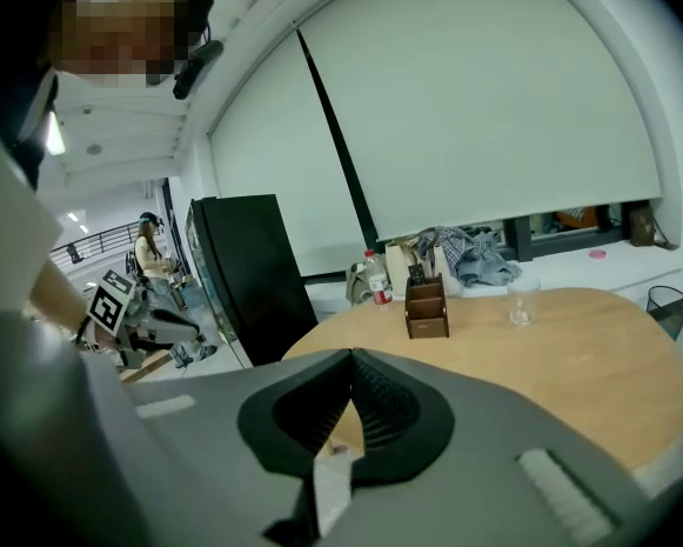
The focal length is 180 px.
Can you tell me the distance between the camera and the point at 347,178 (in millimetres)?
963

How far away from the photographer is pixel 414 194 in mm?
830

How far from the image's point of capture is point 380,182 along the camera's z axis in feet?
2.965

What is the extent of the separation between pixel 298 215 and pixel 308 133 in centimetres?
58.0

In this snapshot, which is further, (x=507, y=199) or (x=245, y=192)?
(x=245, y=192)

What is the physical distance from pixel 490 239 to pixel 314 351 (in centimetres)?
90.2

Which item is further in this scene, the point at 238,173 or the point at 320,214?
the point at 238,173

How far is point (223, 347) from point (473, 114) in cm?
269.3

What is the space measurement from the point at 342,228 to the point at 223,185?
1.701 m

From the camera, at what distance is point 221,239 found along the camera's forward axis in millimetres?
613

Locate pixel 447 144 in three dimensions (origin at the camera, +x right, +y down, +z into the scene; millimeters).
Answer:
(493, -605, 627)

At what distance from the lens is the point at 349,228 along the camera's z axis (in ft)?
3.526

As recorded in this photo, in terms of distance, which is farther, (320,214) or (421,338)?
(320,214)

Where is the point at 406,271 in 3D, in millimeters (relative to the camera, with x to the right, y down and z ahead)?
(290, -9, 764)

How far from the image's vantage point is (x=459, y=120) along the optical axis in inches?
21.32

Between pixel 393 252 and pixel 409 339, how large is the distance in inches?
17.45

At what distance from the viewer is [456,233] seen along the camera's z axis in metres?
0.588

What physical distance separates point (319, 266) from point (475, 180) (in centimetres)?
112.5

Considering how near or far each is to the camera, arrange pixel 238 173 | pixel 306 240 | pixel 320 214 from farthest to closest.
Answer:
1. pixel 238 173
2. pixel 306 240
3. pixel 320 214

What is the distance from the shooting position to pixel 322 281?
1478mm

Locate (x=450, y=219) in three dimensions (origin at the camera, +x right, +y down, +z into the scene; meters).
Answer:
(0.549, -0.268, 0.774)

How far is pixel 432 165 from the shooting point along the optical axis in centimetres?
71.5

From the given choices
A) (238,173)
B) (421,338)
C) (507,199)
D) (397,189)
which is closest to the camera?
(421,338)
